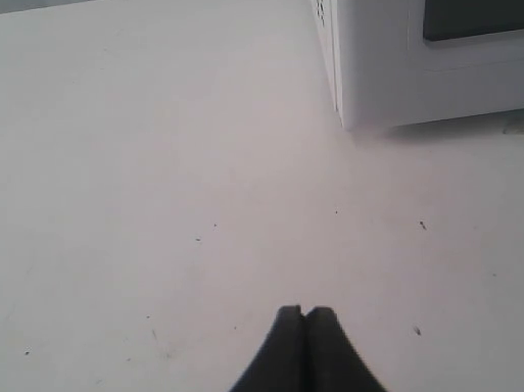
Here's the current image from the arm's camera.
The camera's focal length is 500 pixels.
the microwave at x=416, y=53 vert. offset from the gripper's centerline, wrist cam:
Up: 5.2 centimetres.
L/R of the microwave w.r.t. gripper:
Right.
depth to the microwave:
32.5 centimetres.
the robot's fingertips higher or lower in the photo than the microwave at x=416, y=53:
Lower.
